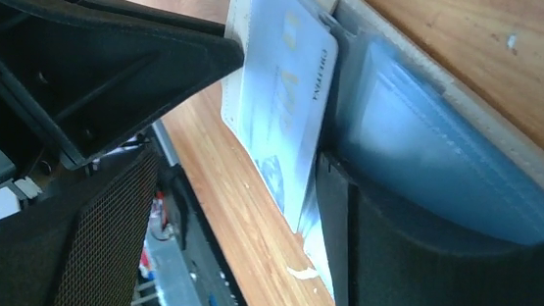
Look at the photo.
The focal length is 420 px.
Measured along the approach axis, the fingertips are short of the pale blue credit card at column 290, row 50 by 0.9 inches.
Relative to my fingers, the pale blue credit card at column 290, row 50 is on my right.
